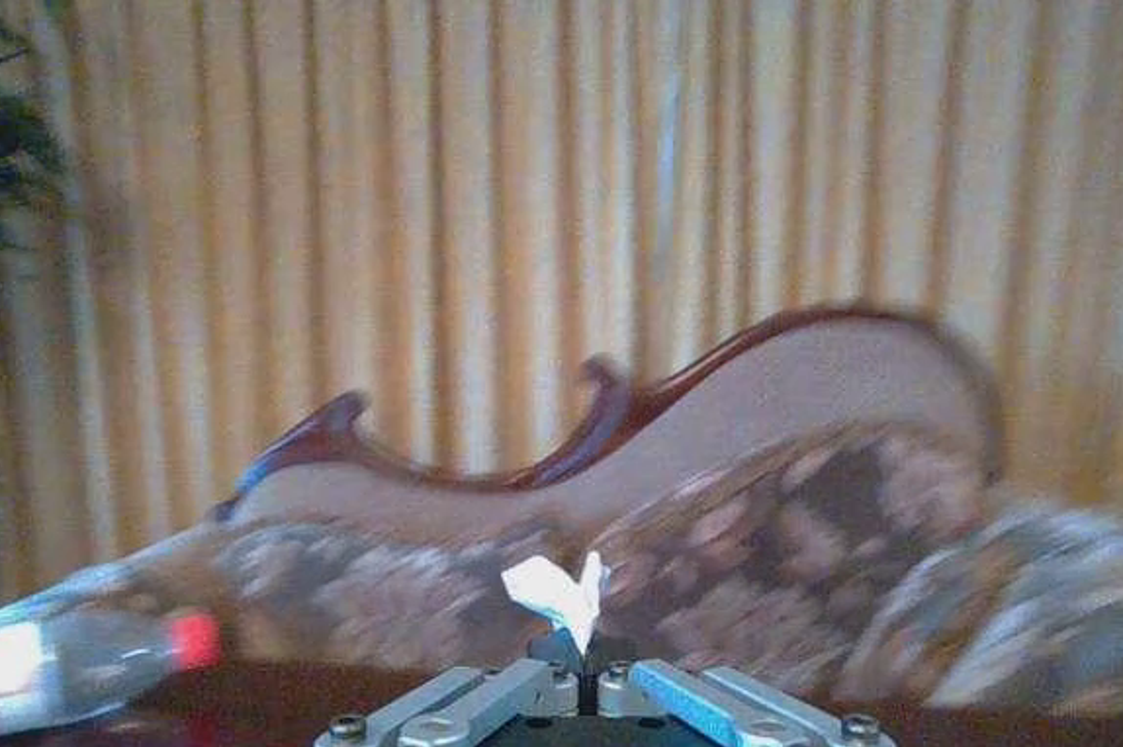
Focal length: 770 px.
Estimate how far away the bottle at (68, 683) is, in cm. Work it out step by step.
Real size ~ 6.1 cm
Edges: (56, 615), (76, 721)
Apparent size = sqrt((76 - 56)**2 + (721 - 615)**2) = 108 px
Distance = focal length * real size / apparent size = 770 * 6.1 / 108 = 43.5 cm
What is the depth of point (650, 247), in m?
2.050
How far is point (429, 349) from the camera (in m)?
2.190
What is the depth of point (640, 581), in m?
1.370
